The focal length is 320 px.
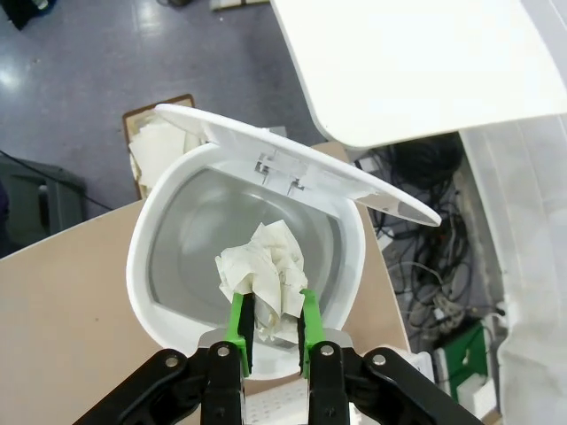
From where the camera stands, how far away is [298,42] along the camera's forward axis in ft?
1.13

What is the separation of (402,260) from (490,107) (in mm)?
937

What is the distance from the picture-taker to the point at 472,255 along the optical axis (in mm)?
1313

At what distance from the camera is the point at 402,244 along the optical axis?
124.8 cm

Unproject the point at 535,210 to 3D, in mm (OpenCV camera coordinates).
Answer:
(1018, -40, 1017)

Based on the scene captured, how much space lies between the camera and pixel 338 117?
1.127 ft

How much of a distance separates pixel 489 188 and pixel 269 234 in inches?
56.71

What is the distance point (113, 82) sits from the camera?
112.9cm

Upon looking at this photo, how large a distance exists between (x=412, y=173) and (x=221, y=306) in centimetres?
123.1

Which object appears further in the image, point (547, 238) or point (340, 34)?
point (547, 238)

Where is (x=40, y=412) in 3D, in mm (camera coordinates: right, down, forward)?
(-291, 229, 251)

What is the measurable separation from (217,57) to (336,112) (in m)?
1.09

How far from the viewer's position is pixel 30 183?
29.20 inches

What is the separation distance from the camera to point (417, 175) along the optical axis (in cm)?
125.9

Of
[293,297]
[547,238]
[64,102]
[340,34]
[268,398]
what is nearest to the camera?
[293,297]

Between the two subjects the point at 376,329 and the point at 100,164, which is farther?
the point at 100,164

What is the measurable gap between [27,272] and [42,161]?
44.05 inches

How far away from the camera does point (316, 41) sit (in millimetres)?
348

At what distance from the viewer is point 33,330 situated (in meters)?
0.26

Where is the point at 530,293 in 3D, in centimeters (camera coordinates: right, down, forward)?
(110.1, 32.8, 111.0)

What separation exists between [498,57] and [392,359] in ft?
1.80

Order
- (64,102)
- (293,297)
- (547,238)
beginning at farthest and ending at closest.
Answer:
1. (64,102)
2. (547,238)
3. (293,297)

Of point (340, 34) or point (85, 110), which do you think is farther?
point (85, 110)
